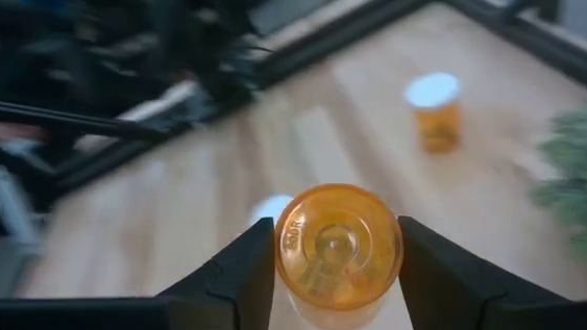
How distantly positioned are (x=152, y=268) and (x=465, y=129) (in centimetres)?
37.8

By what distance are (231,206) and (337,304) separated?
0.338m

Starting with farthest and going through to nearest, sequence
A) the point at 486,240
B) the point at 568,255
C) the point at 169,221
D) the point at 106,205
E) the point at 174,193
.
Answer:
the point at 106,205, the point at 174,193, the point at 169,221, the point at 486,240, the point at 568,255

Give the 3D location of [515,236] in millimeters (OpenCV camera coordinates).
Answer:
(169, 55, 250)

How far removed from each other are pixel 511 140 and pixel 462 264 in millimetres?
289

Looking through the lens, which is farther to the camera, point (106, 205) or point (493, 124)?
point (106, 205)

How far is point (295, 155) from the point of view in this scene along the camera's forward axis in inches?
16.48

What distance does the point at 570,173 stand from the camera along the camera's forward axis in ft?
0.554

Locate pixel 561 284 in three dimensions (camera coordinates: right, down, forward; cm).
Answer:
(18.1, 8.1, 21.8)

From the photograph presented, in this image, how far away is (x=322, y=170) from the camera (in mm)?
383

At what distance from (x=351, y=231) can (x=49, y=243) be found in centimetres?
60.5

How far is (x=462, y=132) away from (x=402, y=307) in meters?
0.184

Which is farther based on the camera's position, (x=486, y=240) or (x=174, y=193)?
(x=174, y=193)

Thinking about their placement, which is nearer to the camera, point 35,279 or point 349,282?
point 349,282

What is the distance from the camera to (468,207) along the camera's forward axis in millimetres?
281

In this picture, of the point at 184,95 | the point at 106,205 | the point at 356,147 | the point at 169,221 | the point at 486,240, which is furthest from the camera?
the point at 184,95

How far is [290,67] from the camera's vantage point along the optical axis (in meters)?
0.538

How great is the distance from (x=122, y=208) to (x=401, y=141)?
409 millimetres

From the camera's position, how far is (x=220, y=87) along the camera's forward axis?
535 mm

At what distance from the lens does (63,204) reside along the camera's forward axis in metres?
0.597

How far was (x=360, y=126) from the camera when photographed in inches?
15.81

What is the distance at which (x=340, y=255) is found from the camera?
0.089 metres

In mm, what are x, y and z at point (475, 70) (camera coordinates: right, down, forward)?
(207, -108, 379)
